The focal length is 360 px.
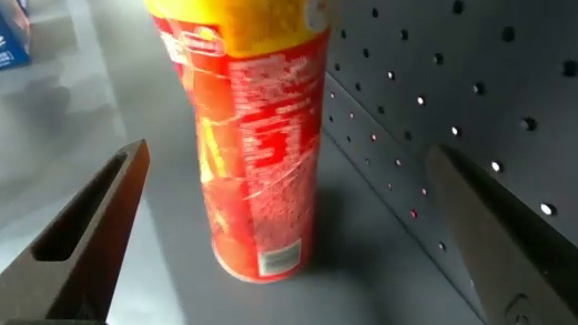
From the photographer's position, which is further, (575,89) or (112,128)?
(112,128)

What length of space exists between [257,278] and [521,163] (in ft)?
0.51

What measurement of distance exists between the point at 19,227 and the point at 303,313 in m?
0.21

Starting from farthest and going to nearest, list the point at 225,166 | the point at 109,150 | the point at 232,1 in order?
the point at 109,150
the point at 225,166
the point at 232,1

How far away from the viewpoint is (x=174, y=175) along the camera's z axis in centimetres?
28.1

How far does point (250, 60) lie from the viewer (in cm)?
11.7

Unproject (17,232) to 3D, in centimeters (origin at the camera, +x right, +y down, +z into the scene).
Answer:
(-19.8, 5.1, 24.8)

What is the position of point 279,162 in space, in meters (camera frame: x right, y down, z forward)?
(-0.004, 0.000, 0.154)

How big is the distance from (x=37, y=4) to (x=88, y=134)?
1.042ft

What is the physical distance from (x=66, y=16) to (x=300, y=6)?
18.88 inches

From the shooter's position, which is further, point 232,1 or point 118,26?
point 118,26

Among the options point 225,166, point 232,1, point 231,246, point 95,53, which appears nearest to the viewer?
point 232,1

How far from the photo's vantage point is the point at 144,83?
1.166 ft

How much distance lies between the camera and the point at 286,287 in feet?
0.74

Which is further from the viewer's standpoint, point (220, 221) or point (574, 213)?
point (220, 221)

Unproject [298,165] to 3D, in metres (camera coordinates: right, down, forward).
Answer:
(0.005, 0.002, 0.162)

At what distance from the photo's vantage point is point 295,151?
15.4cm

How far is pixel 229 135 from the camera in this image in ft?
0.46

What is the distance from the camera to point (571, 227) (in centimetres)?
11.9

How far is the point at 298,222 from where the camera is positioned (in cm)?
19.2

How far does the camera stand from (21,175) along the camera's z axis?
0.922 feet

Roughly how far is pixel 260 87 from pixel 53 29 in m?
0.44

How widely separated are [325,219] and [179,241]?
0.10 metres
